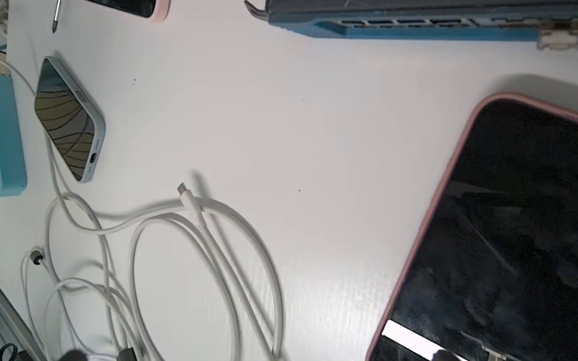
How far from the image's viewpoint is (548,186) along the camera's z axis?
0.167m

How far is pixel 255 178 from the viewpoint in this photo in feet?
0.892

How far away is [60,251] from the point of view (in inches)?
18.34

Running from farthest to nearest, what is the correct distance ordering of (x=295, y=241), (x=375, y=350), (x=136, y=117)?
(x=136, y=117) > (x=295, y=241) > (x=375, y=350)

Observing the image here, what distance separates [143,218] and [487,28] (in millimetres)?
279

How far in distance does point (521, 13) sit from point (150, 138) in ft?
0.938

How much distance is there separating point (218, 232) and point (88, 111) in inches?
7.99

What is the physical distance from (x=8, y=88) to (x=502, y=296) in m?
0.623

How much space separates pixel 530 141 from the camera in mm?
169

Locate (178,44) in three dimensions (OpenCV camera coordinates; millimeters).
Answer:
(-90, -103, 310)

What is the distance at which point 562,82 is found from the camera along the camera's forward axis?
0.171m

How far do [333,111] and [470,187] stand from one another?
0.268 feet

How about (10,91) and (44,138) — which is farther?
(10,91)

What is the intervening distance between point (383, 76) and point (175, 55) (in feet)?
0.593

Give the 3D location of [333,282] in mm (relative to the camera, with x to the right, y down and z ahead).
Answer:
(24, 54, 242)

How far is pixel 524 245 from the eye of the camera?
17.4 centimetres

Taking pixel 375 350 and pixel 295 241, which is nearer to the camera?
pixel 375 350

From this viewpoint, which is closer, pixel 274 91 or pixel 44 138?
pixel 274 91

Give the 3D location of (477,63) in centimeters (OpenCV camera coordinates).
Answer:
(8.4, -5.0, 18.7)

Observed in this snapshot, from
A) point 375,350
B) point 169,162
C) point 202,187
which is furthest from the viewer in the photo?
point 169,162

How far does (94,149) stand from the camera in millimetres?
390

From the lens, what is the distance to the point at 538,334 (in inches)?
6.87

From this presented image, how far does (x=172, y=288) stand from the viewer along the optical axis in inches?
13.21
